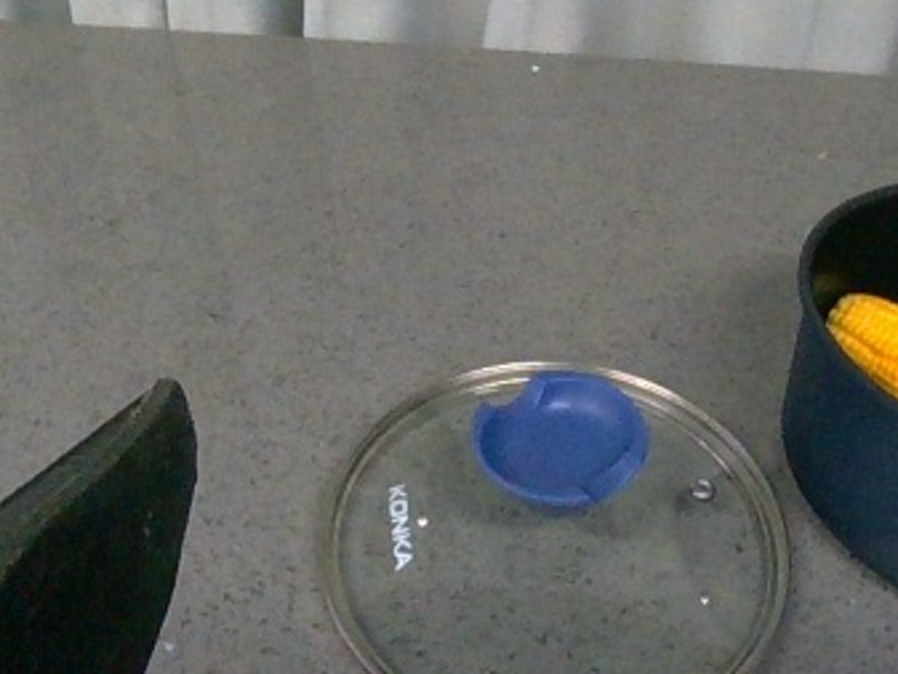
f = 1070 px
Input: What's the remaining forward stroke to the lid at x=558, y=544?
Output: Roughly 194 millimetres ahead of the tips.
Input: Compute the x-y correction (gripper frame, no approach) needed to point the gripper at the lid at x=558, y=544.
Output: It's 8 millimetres to the right and 231 millimetres down.
